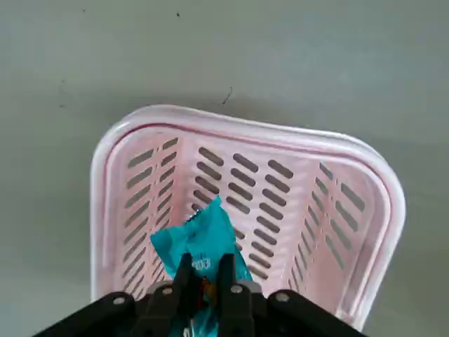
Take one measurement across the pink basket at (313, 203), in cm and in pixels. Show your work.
Physical size ≈ 19.8 cm
Edge pixels: (91, 198), (399, 232)
Apparent size = sqrt((399 - 91)^2 + (232 - 198)^2) = 310 px
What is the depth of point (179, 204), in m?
0.340
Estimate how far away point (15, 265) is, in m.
0.400
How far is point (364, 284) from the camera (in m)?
0.179
